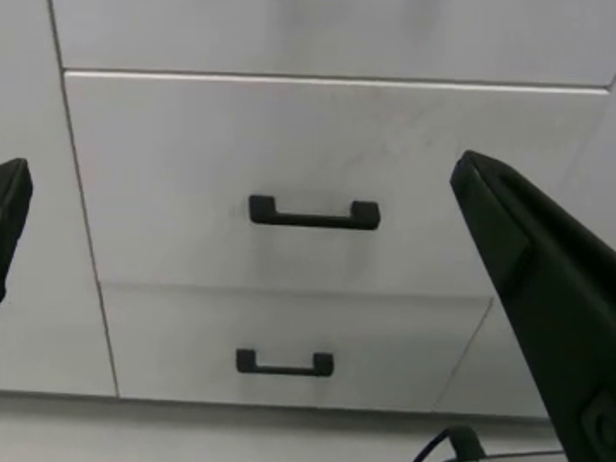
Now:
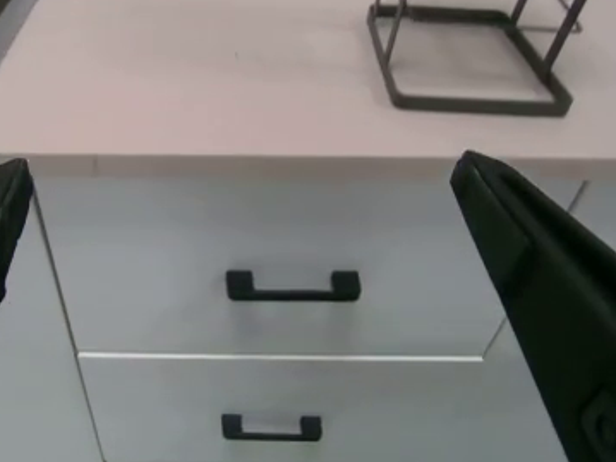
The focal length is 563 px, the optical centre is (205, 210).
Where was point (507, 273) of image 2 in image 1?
on the gripper
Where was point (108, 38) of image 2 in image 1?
out of view
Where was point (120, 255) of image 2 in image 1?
out of view
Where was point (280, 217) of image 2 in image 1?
out of view
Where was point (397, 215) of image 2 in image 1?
out of view
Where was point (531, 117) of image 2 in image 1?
out of view
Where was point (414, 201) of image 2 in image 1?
out of view
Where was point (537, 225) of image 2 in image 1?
on the gripper
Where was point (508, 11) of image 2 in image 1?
out of view
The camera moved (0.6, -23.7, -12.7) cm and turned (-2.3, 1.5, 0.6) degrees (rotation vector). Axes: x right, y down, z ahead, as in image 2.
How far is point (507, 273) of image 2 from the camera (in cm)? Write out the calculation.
In image 1: it moves with the camera, so can't triangulate
Depth by eye ≈ 10.5 cm
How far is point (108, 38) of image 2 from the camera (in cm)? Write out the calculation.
In image 1: out of view, so can't triangulate
Depth by eye ≈ 44.9 cm
